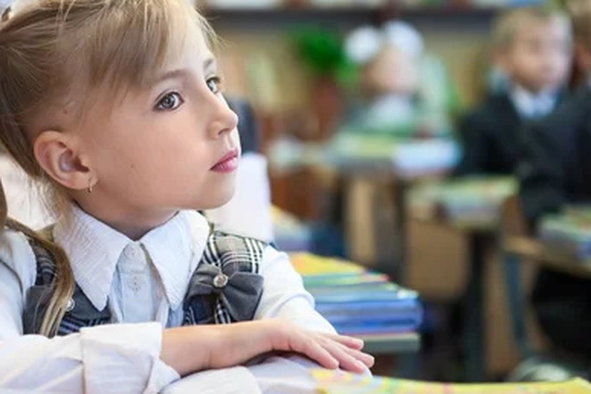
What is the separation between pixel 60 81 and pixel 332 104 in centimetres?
593

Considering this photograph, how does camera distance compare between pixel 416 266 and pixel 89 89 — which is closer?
pixel 89 89

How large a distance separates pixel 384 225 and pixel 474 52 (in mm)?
1953

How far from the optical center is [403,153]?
5636 mm

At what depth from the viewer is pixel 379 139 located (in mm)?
6257

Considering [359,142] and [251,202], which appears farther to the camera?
[359,142]

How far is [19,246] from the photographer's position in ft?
4.69

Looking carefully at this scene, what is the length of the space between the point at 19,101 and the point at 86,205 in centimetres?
14

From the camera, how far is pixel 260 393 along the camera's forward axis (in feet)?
3.91

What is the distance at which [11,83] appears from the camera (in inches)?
59.1

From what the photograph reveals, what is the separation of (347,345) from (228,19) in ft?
19.9

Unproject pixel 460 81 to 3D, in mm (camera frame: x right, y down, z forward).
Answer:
(937, -655, 7607)

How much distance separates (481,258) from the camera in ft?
14.9

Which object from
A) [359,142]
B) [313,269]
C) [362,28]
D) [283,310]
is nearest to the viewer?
[283,310]

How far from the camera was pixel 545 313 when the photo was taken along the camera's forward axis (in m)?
3.49

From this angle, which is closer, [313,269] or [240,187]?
[313,269]

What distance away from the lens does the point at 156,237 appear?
149 centimetres

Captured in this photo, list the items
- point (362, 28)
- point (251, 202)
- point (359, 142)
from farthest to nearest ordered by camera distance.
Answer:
point (362, 28) → point (359, 142) → point (251, 202)

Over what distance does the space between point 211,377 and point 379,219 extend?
4.79m

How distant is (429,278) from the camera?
516 cm

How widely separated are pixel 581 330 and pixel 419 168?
225cm

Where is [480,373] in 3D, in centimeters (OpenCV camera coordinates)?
(62, 59, 446)

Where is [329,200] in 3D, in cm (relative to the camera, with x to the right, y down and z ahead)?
(16, 2, 640)
